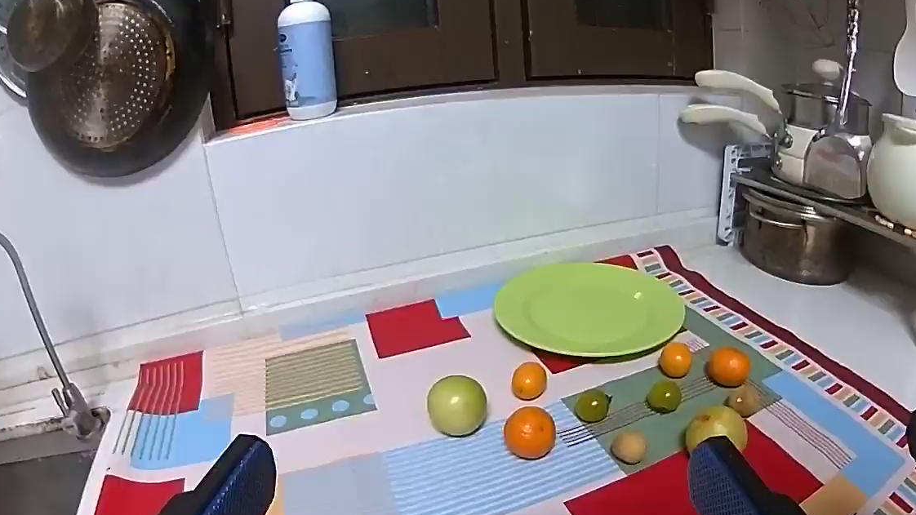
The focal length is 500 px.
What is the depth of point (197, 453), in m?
0.391
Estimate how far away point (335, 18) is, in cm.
52.8
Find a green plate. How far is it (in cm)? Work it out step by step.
Pixel: (575, 307)
Endpoints: (494, 310), (683, 310)
Size in pixels = 683 - 494 = 189 px
Real size ~ 21.8 cm
Distance = focal length * real size / size in pixels = 500 * 21.8 / 189 = 57.7 cm
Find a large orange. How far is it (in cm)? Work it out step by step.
Pixel: (530, 428)
Endpoints: (529, 406), (529, 459)
Size in pixels = 459 - 406 = 53 px
Real size ~ 4.1 cm
Distance = focal length * real size / size in pixels = 500 * 4.1 / 53 = 38.7 cm
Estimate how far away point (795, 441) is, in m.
0.356
